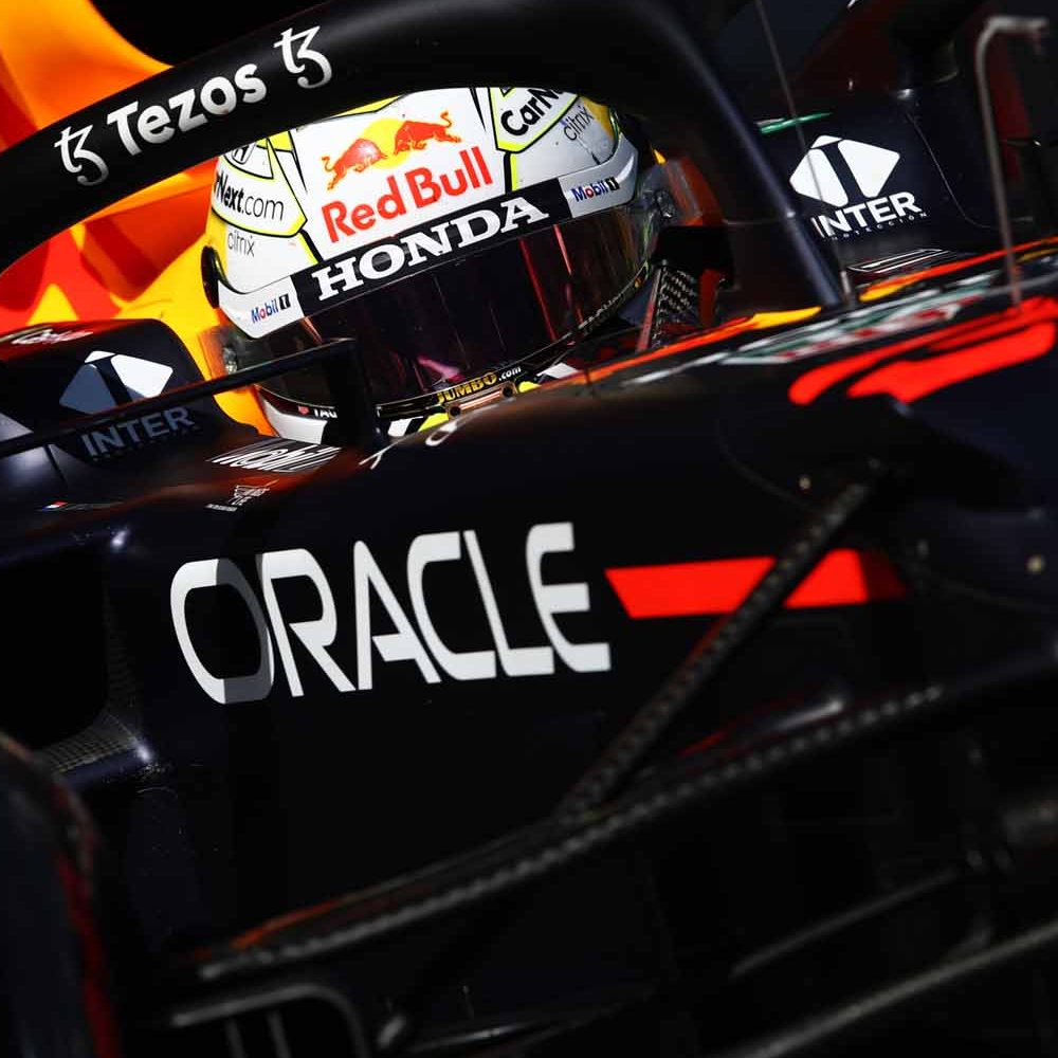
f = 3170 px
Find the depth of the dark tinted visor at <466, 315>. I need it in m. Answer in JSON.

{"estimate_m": 1.89}

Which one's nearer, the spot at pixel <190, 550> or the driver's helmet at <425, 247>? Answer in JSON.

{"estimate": "spot at pixel <190, 550>"}

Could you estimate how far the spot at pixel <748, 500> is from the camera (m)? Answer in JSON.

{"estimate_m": 1.38}

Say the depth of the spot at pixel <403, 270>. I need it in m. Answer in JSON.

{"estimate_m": 1.90}

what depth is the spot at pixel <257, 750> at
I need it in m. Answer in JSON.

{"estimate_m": 1.61}

